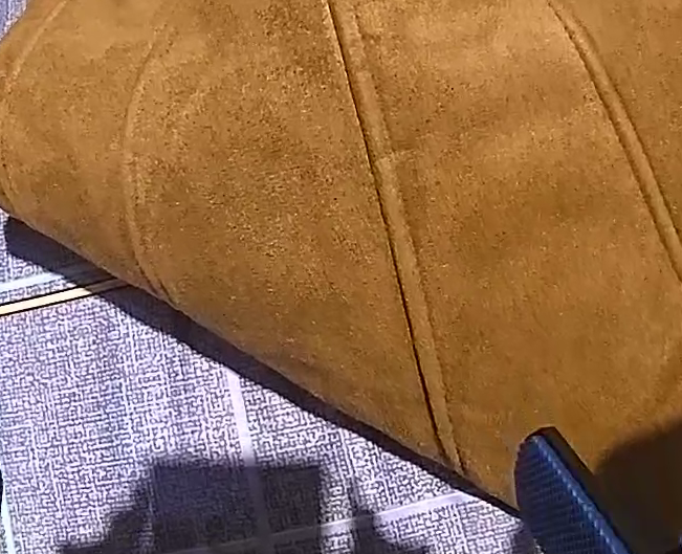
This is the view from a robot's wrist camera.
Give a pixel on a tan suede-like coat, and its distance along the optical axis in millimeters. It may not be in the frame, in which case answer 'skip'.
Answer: (430, 177), 207 mm
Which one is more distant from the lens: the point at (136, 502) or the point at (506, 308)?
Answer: point at (136, 502)
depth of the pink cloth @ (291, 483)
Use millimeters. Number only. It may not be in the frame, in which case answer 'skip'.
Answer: skip
